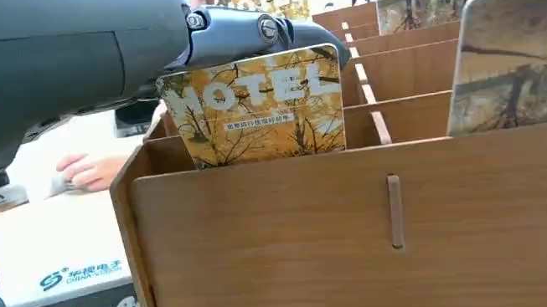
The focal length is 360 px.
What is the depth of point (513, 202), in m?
0.11
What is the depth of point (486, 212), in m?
0.11
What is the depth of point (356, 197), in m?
0.12
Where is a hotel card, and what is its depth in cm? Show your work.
Position in the image: (255, 107)
Opposite edges: (173, 120), (341, 96)
Span in the image = sqrt((341 - 173)^2 + (120 - 96)^2) = 170 px
Real span: about 5.7 cm
Distance = focal length * real span / span in the image = 360 * 5.7 / 170 = 12.1 cm
